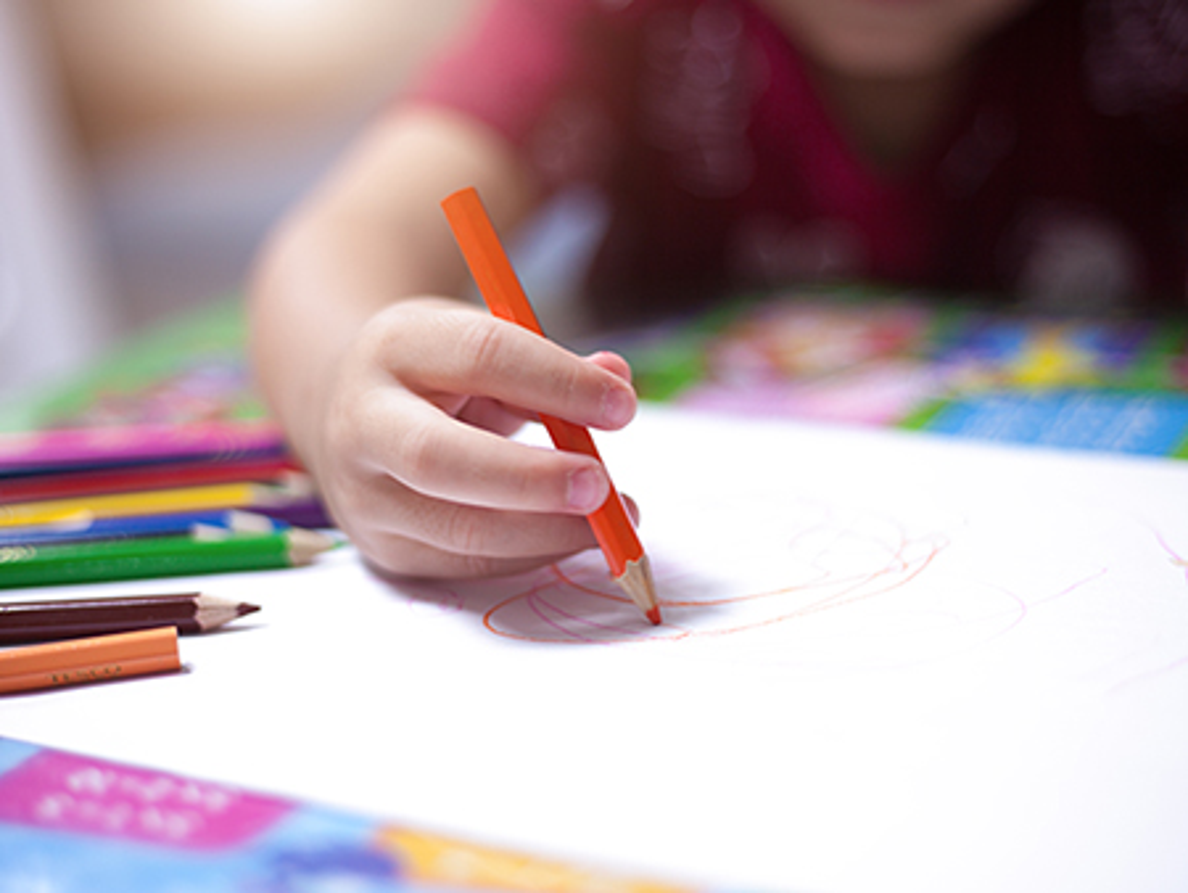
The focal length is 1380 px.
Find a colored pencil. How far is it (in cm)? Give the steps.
Pixel: (563, 431)
Edge pixels: (458, 194), (658, 622)
Span in the image = sqrt((658 - 458)^2 + (622 - 194)^2) = 472 px
Real span: about 10.5 cm
Depth = focal length * real span / span in the image = 1380 * 10.5 / 472 = 30.7 cm
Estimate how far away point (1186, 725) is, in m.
0.255
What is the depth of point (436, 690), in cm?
28.1
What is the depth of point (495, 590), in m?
0.324
